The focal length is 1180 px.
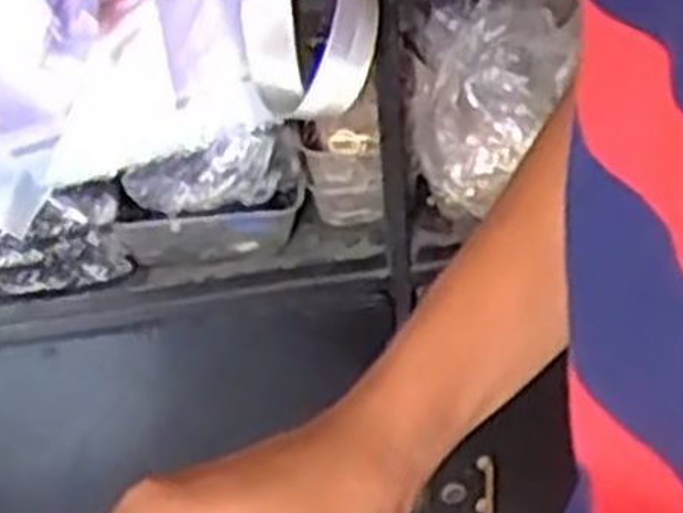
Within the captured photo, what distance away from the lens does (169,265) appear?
1.012 m

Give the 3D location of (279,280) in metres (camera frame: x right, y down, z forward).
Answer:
(-0.055, 0.022, 1.049)

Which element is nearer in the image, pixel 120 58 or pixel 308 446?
pixel 308 446

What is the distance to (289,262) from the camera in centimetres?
105.3

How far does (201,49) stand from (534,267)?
52.9cm

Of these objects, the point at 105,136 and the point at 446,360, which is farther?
the point at 105,136

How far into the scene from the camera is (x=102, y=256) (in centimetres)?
102.2

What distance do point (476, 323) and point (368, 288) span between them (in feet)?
2.273

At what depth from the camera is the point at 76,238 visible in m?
1.007

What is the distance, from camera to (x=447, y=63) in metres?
0.986

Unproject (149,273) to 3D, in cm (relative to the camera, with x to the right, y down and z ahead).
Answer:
(-16.6, 1.5, 102.2)

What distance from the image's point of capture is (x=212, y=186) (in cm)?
99.5

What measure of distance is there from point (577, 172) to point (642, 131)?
4.3 cm

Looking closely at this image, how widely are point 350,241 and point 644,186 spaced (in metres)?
0.766

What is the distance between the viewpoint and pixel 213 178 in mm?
989

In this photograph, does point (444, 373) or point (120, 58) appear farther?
point (120, 58)

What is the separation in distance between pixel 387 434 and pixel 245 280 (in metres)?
0.687

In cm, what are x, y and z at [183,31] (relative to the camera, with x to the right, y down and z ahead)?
(-11.6, -16.5, 87.1)

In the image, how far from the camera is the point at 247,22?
34.44 inches

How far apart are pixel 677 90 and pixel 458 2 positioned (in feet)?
2.445

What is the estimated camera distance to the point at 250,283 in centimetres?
104.4
